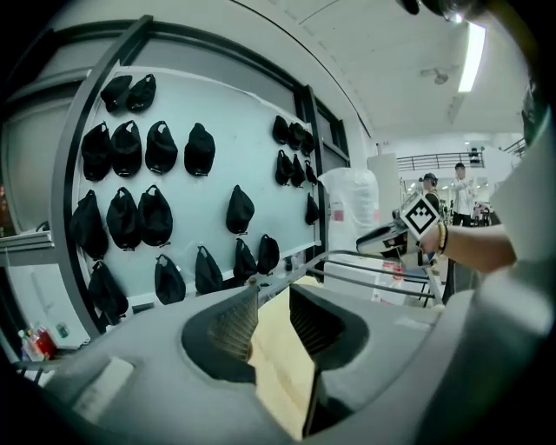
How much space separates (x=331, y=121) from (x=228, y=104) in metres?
1.852

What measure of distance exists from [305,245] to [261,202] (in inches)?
23.56

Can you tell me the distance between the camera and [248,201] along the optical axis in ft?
2.225

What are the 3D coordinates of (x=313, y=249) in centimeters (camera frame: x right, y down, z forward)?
(39.7, 31.6, 129.4)

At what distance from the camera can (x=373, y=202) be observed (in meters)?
0.560

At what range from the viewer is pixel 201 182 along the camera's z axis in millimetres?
613

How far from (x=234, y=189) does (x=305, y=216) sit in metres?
0.699

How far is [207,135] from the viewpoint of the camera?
0.527 meters

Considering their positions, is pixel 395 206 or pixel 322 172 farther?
pixel 395 206

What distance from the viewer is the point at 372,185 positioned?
1.834 feet

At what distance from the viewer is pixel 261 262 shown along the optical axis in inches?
32.02

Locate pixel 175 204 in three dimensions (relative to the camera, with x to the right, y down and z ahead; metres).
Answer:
(-0.468, -0.068, 0.533)

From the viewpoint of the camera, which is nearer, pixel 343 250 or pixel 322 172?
pixel 343 250

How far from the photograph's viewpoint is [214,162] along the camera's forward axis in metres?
0.648

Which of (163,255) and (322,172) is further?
(322,172)

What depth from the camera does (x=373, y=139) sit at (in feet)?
7.926

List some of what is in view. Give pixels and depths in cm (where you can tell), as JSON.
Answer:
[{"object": "strip light", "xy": [473, 56]}, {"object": "pale wall panel", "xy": [217, 130], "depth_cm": 64.3}]

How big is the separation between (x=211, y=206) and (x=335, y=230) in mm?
671
